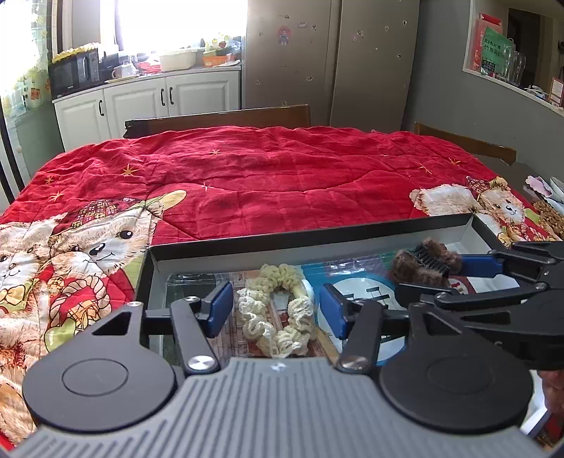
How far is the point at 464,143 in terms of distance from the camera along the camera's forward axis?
64.1cm

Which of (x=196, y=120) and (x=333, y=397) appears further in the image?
(x=196, y=120)

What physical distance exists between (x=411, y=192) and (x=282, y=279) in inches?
9.75

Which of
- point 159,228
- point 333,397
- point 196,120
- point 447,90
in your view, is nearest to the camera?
point 333,397

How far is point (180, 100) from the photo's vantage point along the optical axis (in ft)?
4.600

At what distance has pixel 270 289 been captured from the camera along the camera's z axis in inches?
6.89

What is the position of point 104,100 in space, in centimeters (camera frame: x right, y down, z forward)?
(-112.6, -79.7, 127.1)

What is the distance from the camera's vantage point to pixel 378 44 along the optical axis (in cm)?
104.4

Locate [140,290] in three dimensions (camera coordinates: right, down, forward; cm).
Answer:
(-8.8, 4.2, 14.6)

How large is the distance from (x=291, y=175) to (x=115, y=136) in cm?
165.1

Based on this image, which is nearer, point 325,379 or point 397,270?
point 325,379

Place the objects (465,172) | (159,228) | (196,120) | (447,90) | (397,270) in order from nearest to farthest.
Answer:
(397,270) → (159,228) → (465,172) → (196,120) → (447,90)

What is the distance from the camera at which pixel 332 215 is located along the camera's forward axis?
0.906ft

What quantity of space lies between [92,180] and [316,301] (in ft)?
1.106

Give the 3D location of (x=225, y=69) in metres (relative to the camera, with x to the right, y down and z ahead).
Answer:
(-0.324, -0.919, 1.340)

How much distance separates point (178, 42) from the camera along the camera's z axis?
149.9cm

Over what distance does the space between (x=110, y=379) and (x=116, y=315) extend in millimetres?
41

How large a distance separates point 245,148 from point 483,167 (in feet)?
1.577

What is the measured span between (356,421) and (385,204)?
28.9cm

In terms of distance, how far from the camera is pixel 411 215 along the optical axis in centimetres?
29.1

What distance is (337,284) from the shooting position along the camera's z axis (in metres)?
0.194

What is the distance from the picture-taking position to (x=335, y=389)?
0.050 m

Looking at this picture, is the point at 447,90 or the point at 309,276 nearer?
the point at 309,276
